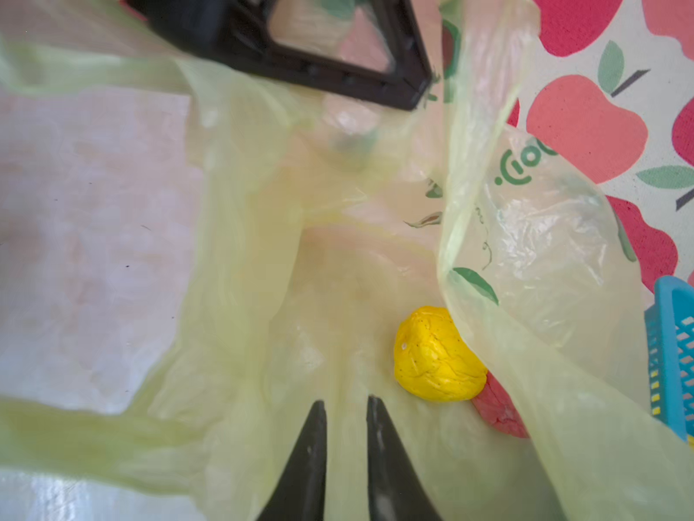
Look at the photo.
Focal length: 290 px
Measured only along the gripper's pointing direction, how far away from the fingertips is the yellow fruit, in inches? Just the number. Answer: 3.9
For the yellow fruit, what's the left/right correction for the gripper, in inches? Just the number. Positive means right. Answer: 2.7
